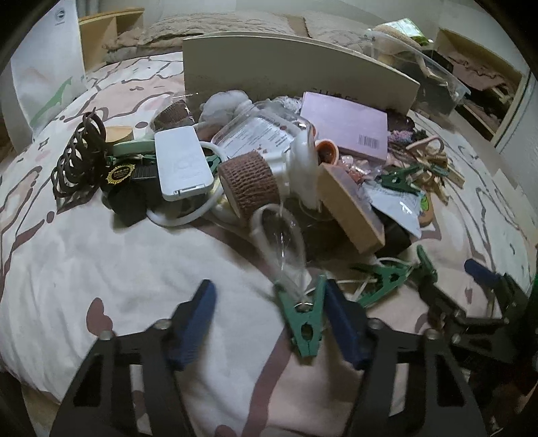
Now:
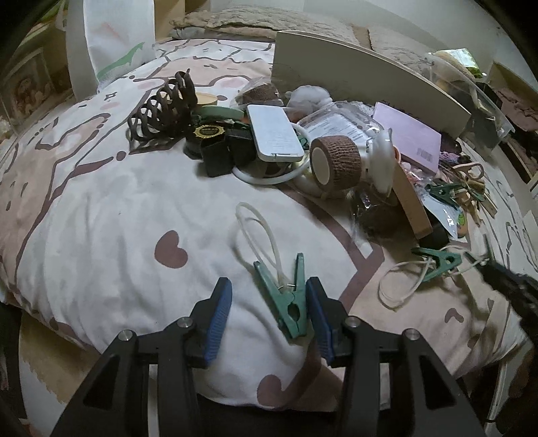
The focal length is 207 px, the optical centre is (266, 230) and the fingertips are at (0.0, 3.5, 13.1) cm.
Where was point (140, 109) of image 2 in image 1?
[59, 161]
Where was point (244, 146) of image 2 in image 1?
[153, 184]
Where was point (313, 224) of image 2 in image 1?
[234, 264]
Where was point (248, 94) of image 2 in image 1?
[159, 119]
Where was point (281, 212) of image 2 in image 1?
[199, 256]
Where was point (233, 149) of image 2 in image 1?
[144, 189]
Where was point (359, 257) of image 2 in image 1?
[295, 292]
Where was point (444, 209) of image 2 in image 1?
[400, 201]
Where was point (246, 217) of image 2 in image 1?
[163, 270]
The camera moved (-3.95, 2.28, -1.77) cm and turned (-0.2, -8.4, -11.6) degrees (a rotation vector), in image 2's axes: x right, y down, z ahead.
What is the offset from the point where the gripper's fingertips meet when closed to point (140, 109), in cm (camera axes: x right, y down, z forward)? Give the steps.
Match in image 1: (59, 161)
Lens distortion: too large to triangulate
Depth by eye ≈ 17.6 cm
Right of the camera ≈ -14.7 cm
Down from the camera ≈ -14.0 cm
Offset = (right, down, depth) - fingertips = (-14.7, -14.0, 17.6) - (0.0, 3.5, 13.1) = (-14.7, -17.5, 4.5) cm
Is that point where the fingertips would close? no
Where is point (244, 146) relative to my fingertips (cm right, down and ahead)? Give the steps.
Match in image 1: (153, 184)
Lens distortion: too large to triangulate
Depth by eye ≈ 16.6 cm
Right of the camera ≈ -1.9 cm
Down from the camera ≈ -7.2 cm
Offset = (right, down, depth) - fingertips = (-1.9, -7.2, 16.6) - (0.0, 3.5, 13.1) = (-1.9, -10.7, 3.5) cm
Is that point where the fingertips would close? no
